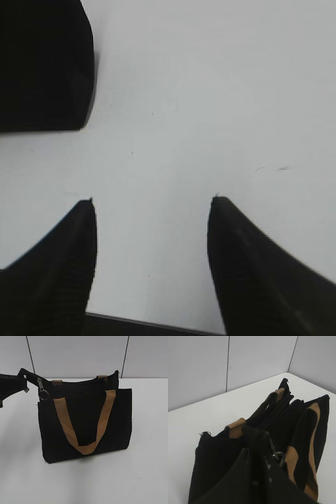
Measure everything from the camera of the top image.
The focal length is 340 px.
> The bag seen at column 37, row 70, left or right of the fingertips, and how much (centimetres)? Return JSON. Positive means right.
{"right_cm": -11.7}
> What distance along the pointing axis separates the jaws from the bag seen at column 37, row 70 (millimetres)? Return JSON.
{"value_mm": 268}
